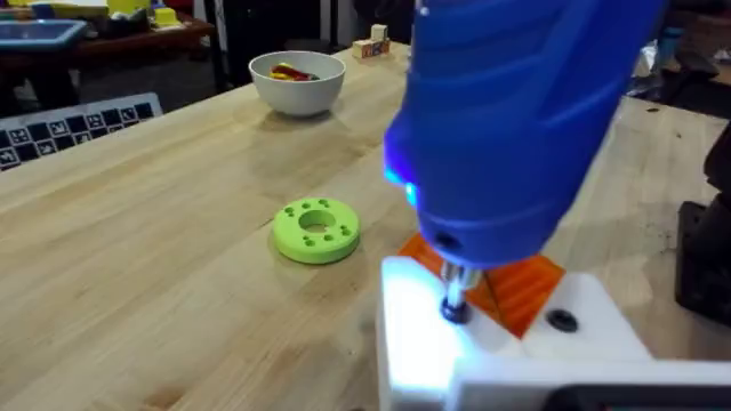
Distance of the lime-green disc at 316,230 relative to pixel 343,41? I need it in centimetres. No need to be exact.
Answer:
~244 cm.
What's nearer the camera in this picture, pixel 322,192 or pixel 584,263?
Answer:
Pixel 584,263.
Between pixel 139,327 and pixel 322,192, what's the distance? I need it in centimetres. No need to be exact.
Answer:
~24 cm.
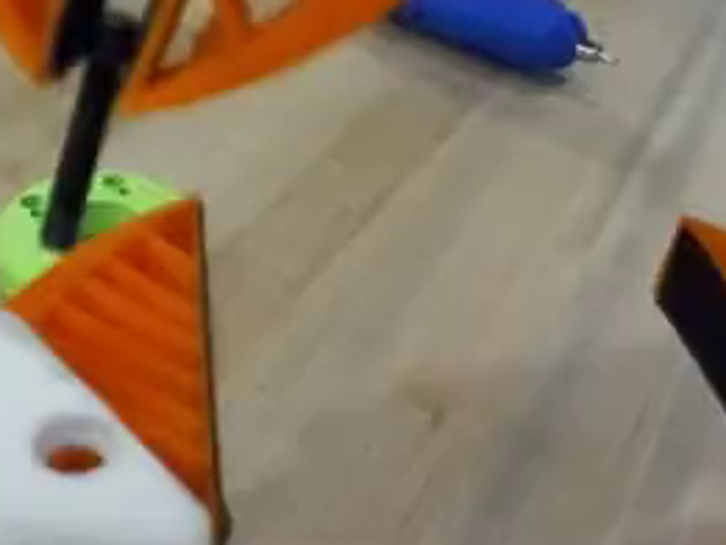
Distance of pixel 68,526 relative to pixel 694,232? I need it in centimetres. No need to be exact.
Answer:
~11 cm.
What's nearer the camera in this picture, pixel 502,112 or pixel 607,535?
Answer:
Pixel 607,535.
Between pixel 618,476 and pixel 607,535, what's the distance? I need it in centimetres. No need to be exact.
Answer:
~3 cm.
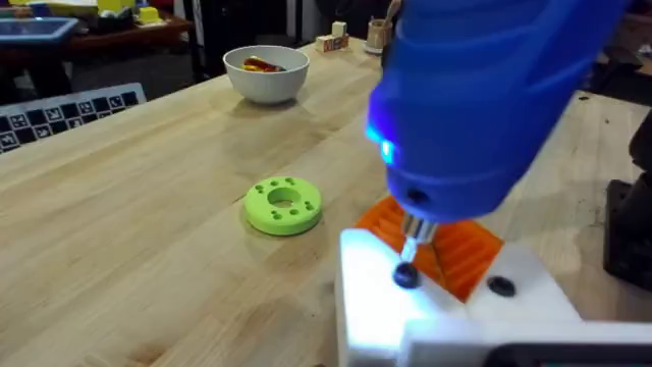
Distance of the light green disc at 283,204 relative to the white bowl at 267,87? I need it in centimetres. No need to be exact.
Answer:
~26 cm.
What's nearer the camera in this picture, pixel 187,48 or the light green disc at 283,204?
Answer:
The light green disc at 283,204.
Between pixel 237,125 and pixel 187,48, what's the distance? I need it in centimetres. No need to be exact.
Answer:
~359 cm.
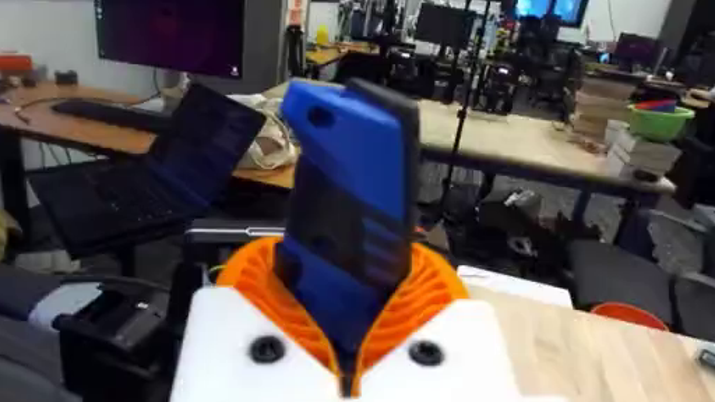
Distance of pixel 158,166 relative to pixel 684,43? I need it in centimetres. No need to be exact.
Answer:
~659 cm.
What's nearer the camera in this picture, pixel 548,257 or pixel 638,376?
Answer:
Pixel 638,376.
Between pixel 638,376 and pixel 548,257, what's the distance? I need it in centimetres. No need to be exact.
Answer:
~174 cm.
